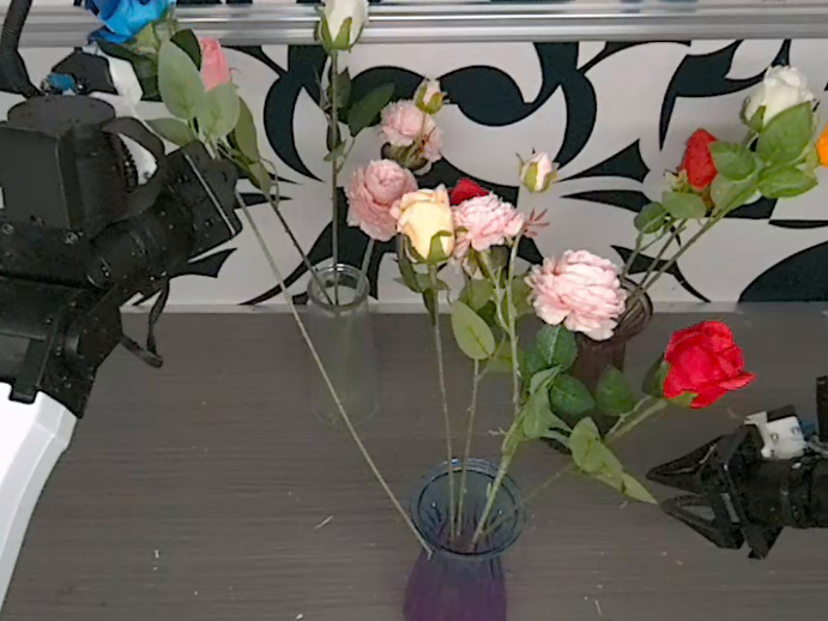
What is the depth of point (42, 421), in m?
0.457
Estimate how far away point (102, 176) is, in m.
0.501
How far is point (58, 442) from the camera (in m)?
0.476
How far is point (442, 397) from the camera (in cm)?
76.7
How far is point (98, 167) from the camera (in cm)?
49.8
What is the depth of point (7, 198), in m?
0.488
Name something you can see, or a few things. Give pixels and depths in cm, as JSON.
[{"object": "clear glass vase", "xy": [342, 336], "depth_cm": 104.7}]
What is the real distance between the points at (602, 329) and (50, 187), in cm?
41.6
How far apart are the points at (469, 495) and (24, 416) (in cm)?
45.1
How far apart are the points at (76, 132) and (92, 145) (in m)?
0.013
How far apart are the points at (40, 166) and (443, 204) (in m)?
0.329
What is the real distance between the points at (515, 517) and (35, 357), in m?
0.451
